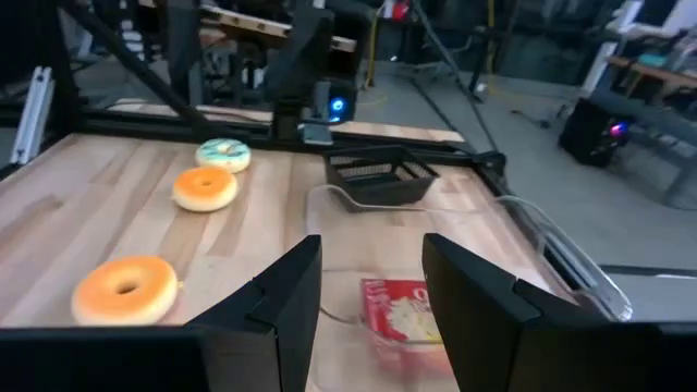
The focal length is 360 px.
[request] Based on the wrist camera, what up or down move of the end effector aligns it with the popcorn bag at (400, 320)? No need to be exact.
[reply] Just 7 inches down.
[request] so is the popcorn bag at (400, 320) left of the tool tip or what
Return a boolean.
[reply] false
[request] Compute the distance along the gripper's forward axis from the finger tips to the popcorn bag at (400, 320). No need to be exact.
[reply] Close to 7 inches.
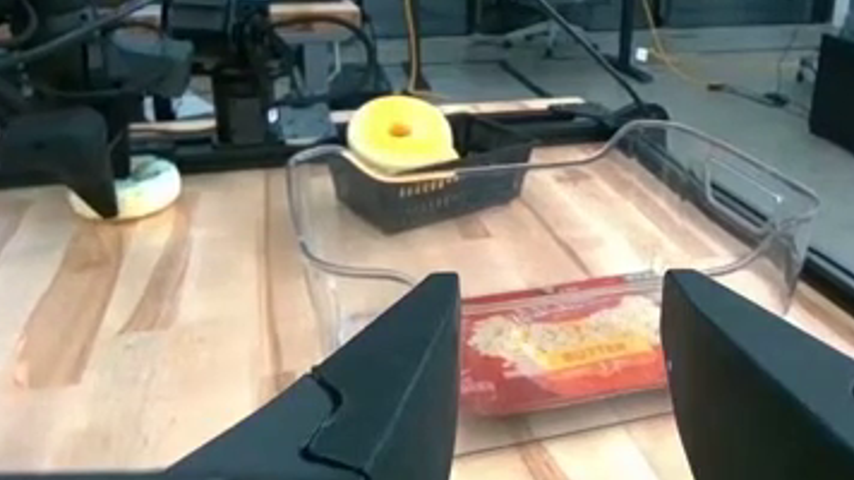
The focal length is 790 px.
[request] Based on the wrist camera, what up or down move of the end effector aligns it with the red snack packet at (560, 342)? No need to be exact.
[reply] Just 7 inches down.
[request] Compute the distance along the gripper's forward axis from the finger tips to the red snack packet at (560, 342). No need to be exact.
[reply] Close to 10 inches.
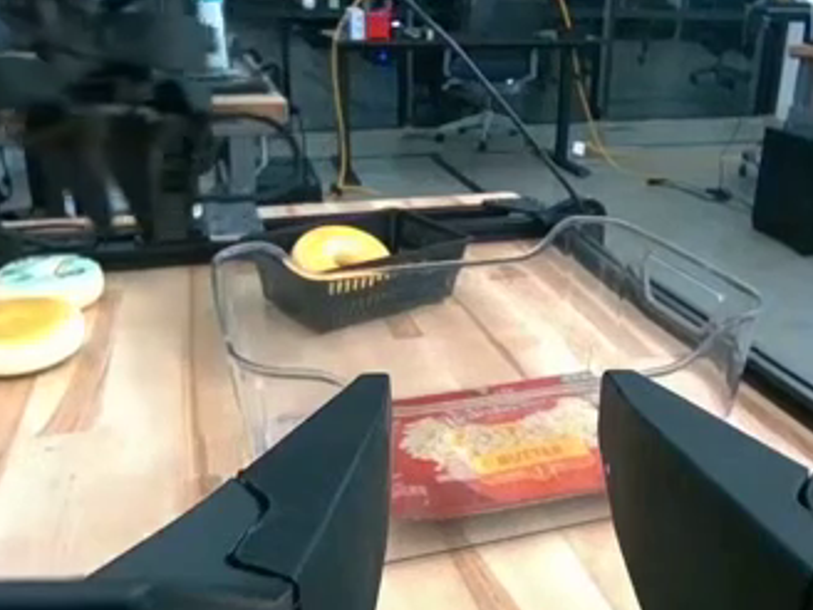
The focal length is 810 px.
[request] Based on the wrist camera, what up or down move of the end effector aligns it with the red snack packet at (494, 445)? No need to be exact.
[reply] Just 7 inches down.
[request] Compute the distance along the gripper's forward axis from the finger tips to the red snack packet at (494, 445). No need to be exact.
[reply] Close to 10 inches.
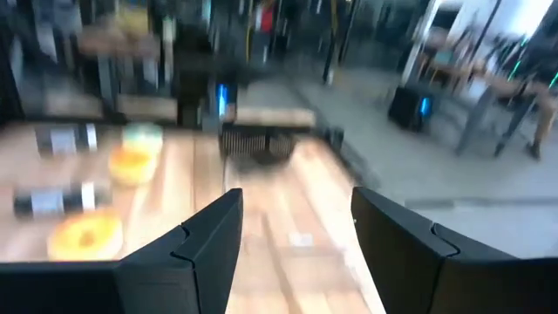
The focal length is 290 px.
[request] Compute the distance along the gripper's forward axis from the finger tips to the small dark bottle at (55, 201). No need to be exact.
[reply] Close to 10 inches.
